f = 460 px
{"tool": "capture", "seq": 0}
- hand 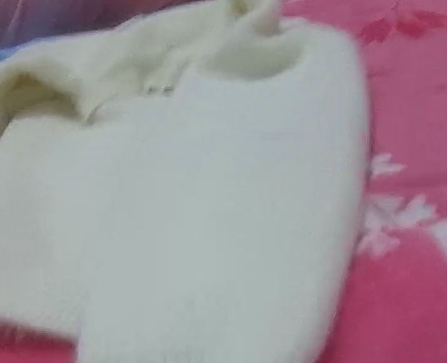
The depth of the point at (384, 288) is 18 cm.
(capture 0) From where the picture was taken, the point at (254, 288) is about 18 cm away.
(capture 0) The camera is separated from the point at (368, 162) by 26 cm.
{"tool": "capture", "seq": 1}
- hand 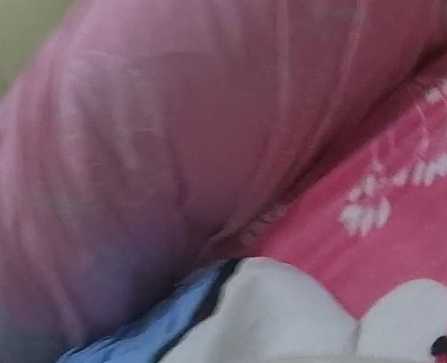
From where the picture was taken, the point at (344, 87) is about 36 cm away.
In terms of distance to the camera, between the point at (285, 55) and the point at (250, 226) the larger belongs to the point at (250, 226).
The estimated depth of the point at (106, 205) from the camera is 39 cm.
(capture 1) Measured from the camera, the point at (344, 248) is 30 cm away.
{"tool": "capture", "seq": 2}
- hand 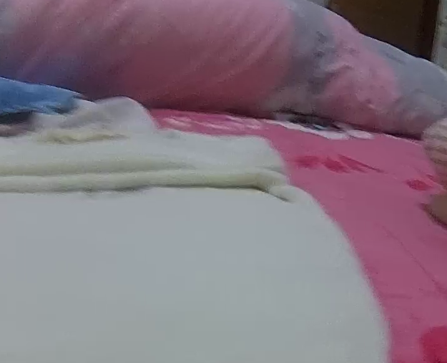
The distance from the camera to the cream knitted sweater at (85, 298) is 23 cm.
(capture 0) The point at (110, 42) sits 48 cm from the camera.
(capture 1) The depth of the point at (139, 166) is 38 cm.
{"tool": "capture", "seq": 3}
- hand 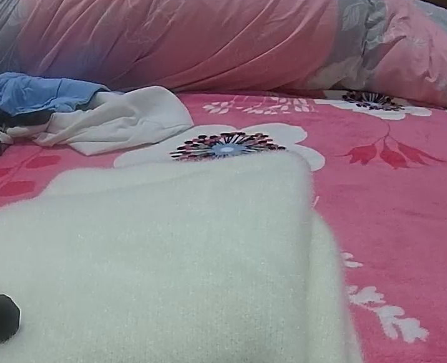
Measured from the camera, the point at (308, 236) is 22 cm away.
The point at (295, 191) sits 26 cm from the camera.
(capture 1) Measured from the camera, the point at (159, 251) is 43 cm away.
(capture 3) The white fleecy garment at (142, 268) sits 19 cm from the camera.
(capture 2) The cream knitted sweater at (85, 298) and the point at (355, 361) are 14 cm apart.
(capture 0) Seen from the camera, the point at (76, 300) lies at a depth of 21 cm.
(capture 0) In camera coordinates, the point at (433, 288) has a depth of 17 cm.
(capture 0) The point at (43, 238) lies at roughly 26 cm from the camera.
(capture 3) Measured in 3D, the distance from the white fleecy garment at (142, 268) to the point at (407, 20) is 89 cm.
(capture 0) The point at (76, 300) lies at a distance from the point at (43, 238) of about 7 cm.
